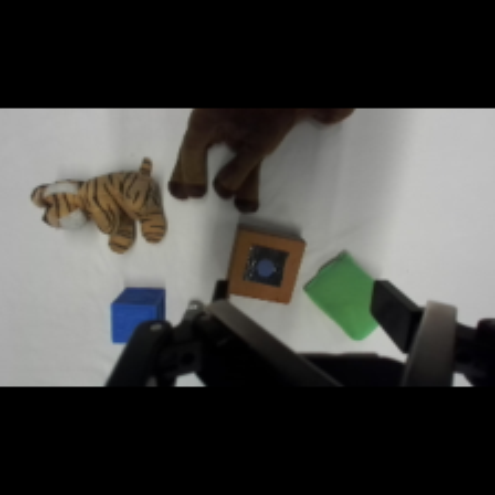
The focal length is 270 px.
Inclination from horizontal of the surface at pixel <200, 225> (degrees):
0 degrees
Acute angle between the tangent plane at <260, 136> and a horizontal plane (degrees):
25 degrees
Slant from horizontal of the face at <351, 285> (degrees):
36 degrees
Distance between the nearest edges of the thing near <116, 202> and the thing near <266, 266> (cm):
8.7 centimetres
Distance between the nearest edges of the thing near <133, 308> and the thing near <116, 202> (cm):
5.6 centimetres
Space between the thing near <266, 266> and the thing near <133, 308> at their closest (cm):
8.9 centimetres
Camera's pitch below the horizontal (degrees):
77 degrees
